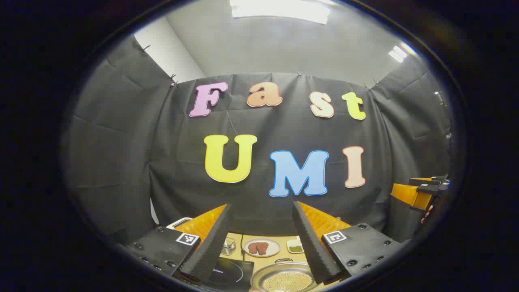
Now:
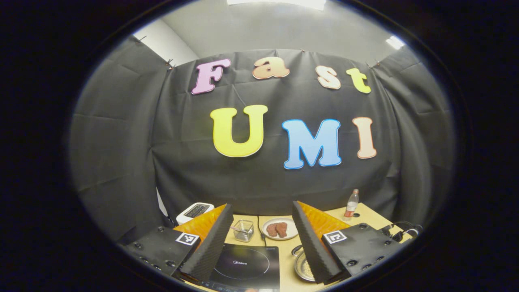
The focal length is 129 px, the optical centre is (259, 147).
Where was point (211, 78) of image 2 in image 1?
[208, 101]
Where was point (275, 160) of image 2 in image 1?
[262, 188]
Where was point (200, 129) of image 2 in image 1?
[194, 152]
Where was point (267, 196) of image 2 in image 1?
[252, 218]
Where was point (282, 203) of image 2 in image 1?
[266, 226]
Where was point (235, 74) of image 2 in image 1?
[231, 100]
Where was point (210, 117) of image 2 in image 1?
[203, 142]
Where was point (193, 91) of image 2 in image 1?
[190, 114]
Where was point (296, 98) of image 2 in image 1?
[287, 128]
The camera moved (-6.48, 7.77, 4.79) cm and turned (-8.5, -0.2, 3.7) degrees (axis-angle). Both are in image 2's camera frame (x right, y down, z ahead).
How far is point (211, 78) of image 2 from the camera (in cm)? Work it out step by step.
In image 1: (208, 101)
Lens distortion: too large to triangulate
Estimated depth ≈ 80.2 cm
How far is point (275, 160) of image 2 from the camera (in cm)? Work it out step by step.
In image 1: (262, 188)
Lens distortion: too large to triangulate
Estimated depth ≈ 74.4 cm
